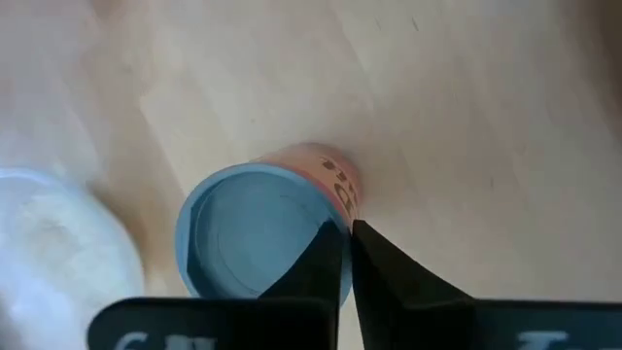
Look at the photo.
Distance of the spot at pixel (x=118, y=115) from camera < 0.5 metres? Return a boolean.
true
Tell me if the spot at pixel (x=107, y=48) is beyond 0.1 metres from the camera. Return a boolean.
true
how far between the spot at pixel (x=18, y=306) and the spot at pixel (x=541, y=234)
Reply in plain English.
About 0.362 metres.
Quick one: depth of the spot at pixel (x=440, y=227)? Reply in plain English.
That's 0.175 metres.
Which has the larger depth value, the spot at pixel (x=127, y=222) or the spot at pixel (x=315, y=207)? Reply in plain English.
The spot at pixel (x=127, y=222) is deeper.
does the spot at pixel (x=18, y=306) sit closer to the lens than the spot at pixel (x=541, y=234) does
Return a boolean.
false
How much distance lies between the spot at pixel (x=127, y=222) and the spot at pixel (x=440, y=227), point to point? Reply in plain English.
Approximately 0.209 metres.
